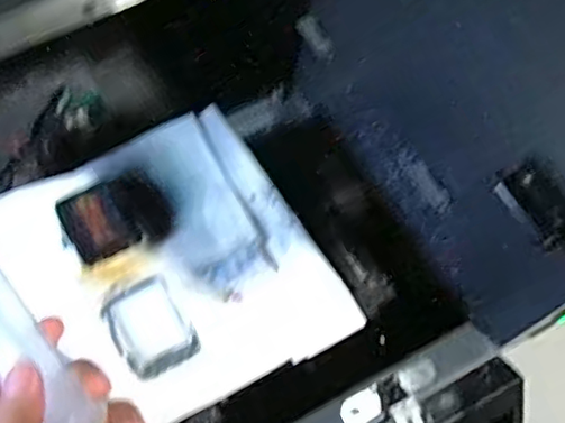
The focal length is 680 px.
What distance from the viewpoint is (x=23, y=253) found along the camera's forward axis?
1.291ft

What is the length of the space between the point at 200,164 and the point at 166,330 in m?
0.117

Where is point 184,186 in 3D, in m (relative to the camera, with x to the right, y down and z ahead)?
(-0.063, -0.016, 0.433)

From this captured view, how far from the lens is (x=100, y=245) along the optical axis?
0.402m

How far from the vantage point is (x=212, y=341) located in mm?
390

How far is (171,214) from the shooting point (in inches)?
16.68

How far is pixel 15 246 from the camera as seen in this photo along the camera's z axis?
1.298ft

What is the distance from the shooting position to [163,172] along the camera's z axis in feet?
1.429

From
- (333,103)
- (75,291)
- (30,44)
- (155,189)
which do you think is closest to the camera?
(30,44)

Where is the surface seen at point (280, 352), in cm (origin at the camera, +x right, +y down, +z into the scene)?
(-0.2, 8.2, 39.4)

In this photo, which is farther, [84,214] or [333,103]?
[333,103]

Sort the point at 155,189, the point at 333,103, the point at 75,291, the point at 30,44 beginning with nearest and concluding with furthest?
the point at 30,44 → the point at 75,291 → the point at 155,189 → the point at 333,103

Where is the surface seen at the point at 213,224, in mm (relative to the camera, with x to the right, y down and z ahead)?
(-43, 8, 423)

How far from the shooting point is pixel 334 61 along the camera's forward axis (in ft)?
1.539

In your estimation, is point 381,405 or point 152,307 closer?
point 152,307

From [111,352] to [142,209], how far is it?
3.62 inches

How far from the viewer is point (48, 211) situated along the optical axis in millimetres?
415

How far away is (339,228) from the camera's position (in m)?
0.507

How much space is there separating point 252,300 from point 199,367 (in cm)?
5.2

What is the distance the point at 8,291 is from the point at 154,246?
0.100 meters

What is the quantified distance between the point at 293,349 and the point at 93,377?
0.122 m

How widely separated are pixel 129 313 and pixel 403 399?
180 millimetres

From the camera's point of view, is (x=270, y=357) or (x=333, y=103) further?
(x=333, y=103)
